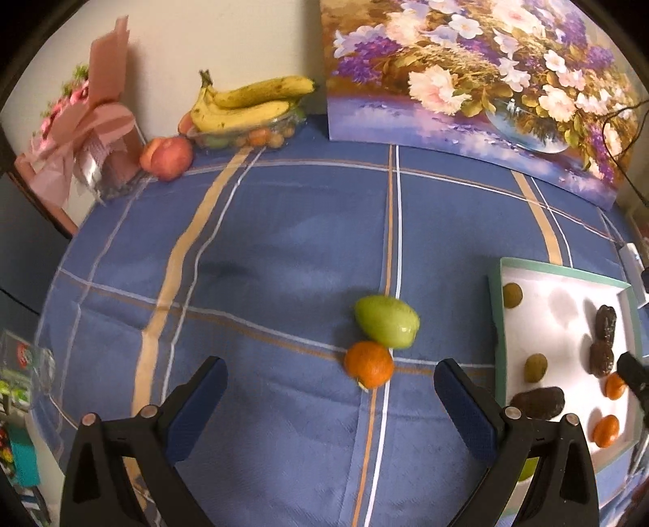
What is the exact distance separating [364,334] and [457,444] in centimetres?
12.4

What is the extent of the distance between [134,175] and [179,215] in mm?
231

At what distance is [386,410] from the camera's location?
17.0cm

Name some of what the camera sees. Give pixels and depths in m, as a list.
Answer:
- green fruit (387, 326): 0.170 m
- small orange (369, 363): 0.161 m
- red apple (167, 157): 0.292 m
- dish (238, 140): 0.326 m

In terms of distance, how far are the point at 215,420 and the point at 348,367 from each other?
123 mm

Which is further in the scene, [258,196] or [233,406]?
[258,196]

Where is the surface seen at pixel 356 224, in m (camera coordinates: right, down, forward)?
(0.029, -0.061, 0.245)

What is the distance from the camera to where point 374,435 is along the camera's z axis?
162 millimetres

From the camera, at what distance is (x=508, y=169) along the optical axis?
0.283 meters

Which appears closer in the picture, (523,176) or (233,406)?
(233,406)

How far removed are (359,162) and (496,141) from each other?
0.705ft

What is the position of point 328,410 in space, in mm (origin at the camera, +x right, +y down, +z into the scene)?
(0, 96, 174)

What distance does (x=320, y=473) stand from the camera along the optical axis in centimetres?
15.1

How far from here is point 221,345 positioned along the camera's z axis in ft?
0.664

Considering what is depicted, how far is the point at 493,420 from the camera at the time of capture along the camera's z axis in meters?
0.058

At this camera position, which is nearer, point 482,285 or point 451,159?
point 482,285

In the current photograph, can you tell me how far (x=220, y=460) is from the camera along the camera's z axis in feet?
0.513

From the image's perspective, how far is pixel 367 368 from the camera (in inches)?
6.32
